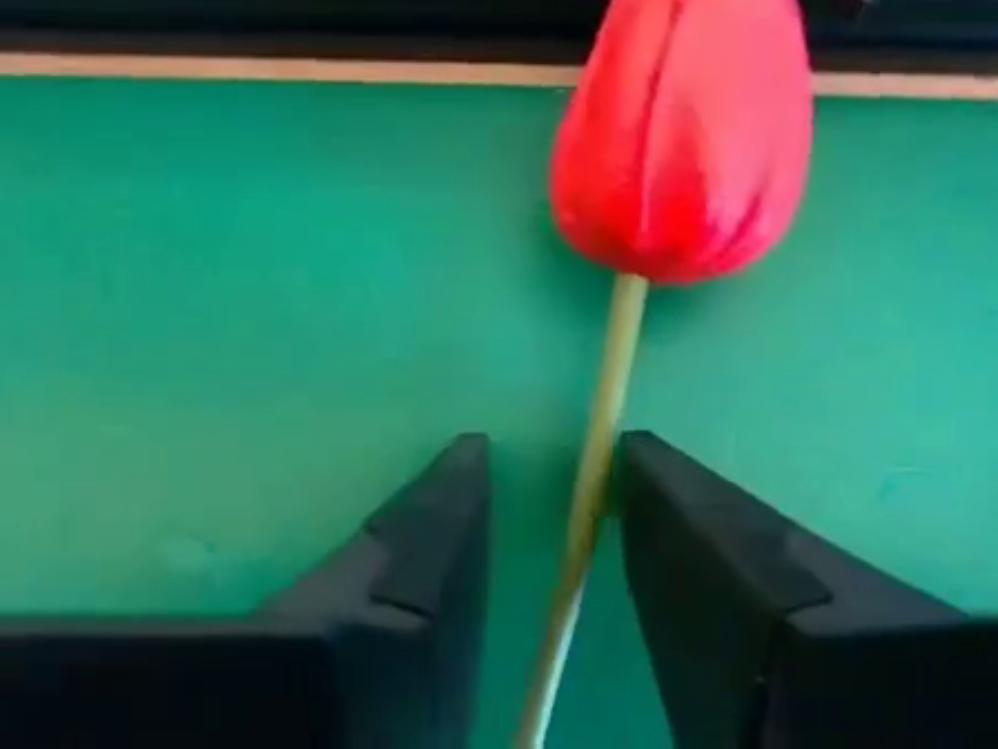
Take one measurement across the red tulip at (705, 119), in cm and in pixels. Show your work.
Real size ≈ 3.1 cm
Edge pixels: (577, 87), (809, 145)
Size in pixels = √((809 − 577)² + (145 − 87)²) = 239 px
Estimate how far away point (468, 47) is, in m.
0.121
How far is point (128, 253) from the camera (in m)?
0.118
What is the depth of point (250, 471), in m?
0.110
